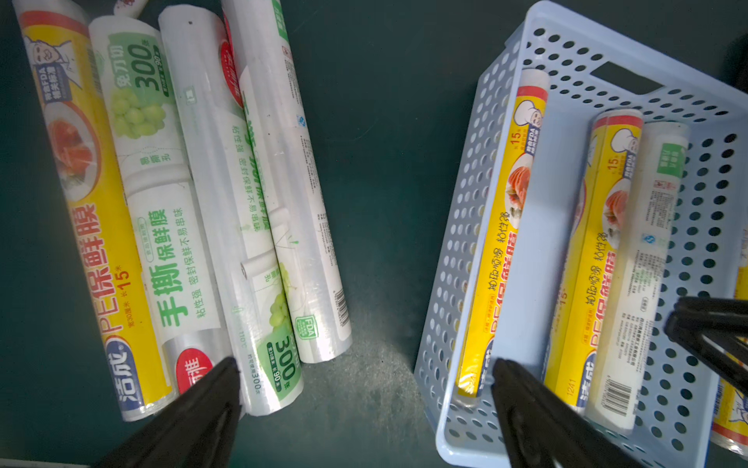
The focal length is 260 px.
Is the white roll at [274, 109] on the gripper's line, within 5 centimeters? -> No.
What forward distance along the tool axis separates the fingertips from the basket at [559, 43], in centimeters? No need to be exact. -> Approx. 20 centimeters.
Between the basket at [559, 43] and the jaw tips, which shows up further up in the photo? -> The basket at [559, 43].
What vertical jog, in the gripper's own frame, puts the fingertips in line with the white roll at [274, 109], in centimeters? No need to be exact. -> 7 centimeters up.
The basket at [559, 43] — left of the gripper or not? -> No.
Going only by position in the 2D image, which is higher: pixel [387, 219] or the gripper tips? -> Pixel [387, 219].
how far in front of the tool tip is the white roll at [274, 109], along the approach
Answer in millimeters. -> Approx. 160 millimeters.
